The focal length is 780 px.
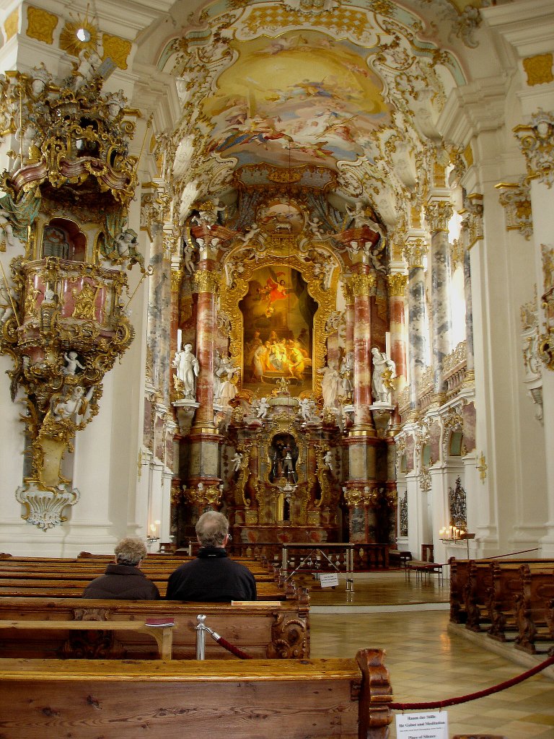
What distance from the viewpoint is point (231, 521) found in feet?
74.6

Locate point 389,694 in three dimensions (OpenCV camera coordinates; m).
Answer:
(0.35, 0.99, 2.40)

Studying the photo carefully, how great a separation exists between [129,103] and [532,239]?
269 inches

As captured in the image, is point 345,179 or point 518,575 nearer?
point 518,575

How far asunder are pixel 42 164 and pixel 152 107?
442 cm

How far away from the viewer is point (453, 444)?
16.9 m

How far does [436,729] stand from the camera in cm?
270

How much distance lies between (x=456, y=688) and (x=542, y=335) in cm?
525

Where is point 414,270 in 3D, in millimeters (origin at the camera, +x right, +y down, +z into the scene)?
(3652, -2617, 20828)

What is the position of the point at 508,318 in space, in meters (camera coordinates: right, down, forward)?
(3.82, -0.84, 12.96)

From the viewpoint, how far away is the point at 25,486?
9320 millimetres

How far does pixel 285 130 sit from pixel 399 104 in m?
4.05

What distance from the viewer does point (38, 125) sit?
30.0ft

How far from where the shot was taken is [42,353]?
29.7 feet

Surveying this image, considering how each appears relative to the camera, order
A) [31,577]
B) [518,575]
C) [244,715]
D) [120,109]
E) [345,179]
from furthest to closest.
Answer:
[345,179] > [120,109] > [518,575] > [31,577] > [244,715]

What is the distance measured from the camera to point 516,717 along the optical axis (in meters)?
4.95

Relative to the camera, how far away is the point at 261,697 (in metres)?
2.42

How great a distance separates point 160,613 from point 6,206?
6.34 metres

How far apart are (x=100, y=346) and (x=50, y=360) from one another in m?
0.59

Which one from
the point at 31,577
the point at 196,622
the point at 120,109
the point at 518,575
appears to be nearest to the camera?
the point at 196,622

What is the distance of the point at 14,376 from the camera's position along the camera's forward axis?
9.23 metres

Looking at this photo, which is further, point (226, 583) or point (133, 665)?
point (226, 583)

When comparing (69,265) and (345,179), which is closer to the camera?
(69,265)
